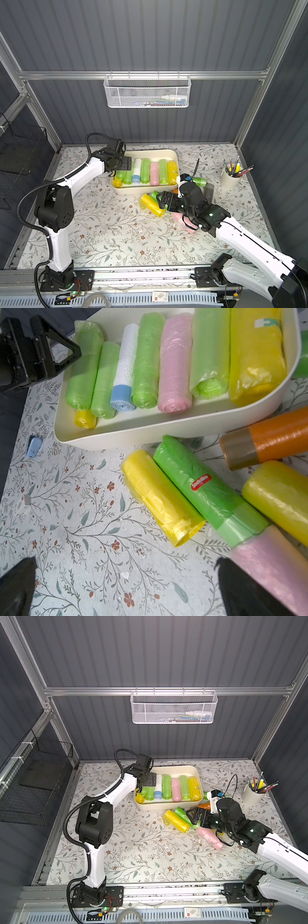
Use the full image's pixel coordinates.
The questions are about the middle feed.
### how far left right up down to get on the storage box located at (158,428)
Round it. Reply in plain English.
Getting the TCP in line with the storage box located at (158,428) takes 0.04 m right and 0.02 m up.

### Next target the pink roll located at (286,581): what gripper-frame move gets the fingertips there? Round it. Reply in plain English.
Getting the fingertips onto the pink roll located at (286,581) requires moving 0.13 m right, 0.06 m down and 0.04 m forward.

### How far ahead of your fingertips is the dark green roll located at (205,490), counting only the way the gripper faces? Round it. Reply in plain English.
The dark green roll located at (205,490) lies ahead of the gripper tips, along the gripper axis, by 0.11 m.

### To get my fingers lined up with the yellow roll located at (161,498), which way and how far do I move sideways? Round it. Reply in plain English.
I need to move sideways to line up with the yellow roll located at (161,498), and the move is 0.04 m right.

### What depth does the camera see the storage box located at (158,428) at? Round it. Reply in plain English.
The camera depth at the storage box located at (158,428) is 0.23 m.

